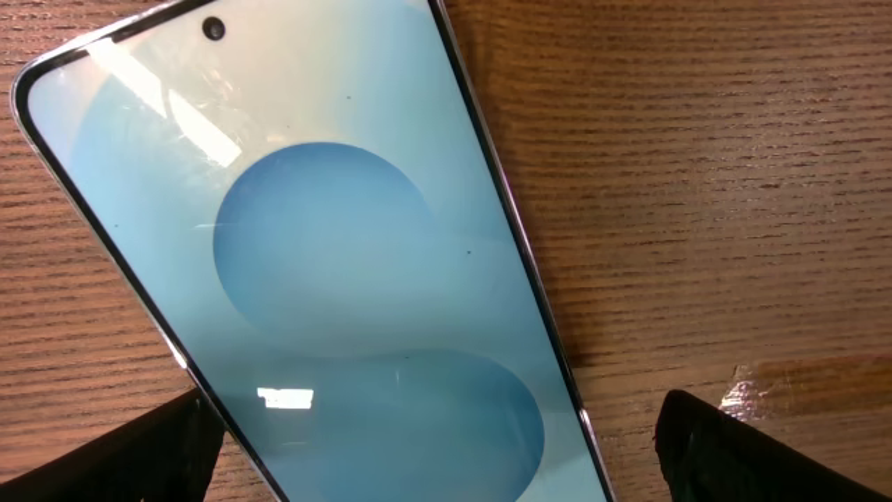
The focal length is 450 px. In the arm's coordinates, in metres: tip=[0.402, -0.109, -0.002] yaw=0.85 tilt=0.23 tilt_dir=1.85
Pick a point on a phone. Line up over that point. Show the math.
Phone: pixel (255, 130)
Spot straight below the gripper: (438, 391)
Gap right in the image: about -0.035 m
Gap up in the image: about 0.058 m
Image right, in the arm's axes = (cos(yaw), sin(yaw)) = (cos(0.85), sin(0.85)) = (0.660, 0.751)
Image up, in the arm's axes = (-sin(yaw), cos(yaw)) = (-0.751, 0.660)
Move = gap right * image right + gap up * image up = -0.035 * (0.660, 0.751) + 0.058 * (-0.751, 0.660) = (-0.067, 0.012) m
Target = tip + move = (0.402, -0.109) + (-0.067, 0.012) = (0.335, -0.097) m
Length of the move = sqrt((-0.067)^2 + 0.012^2) = 0.068 m
Already lined up (within 0.02 m)? 0.068 >= 0.02, so no
